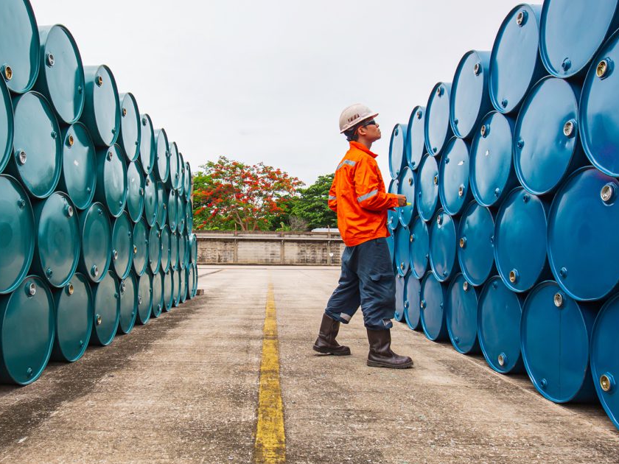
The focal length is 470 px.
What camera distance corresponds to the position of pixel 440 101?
509cm

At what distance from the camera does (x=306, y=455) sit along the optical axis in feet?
7.23

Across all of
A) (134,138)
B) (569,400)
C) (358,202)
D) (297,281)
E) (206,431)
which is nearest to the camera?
(206,431)

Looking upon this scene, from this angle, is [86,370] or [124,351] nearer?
[86,370]

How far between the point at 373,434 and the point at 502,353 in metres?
1.78

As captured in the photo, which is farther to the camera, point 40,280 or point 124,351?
point 124,351

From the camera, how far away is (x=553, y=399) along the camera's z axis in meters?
3.24

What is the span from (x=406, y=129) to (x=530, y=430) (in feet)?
13.1

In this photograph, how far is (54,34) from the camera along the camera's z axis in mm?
3420

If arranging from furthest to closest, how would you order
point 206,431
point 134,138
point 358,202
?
point 134,138 > point 358,202 > point 206,431

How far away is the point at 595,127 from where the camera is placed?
2874 mm

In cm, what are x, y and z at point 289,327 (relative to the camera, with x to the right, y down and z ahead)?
(-27, 116, 569)

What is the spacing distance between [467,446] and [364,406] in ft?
2.18

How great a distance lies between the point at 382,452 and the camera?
2.31m

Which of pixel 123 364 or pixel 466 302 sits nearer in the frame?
pixel 123 364

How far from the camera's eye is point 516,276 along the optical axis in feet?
11.8

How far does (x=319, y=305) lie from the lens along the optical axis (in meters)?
8.08

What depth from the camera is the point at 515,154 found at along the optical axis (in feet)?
11.9

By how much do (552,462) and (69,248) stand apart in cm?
338

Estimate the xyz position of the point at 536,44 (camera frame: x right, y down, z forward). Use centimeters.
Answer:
(151, -128, 351)

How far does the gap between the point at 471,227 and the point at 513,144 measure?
2.84ft

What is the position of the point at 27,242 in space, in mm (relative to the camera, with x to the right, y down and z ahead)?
(-1947, 74, 2963)

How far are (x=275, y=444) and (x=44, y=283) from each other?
83.9 inches
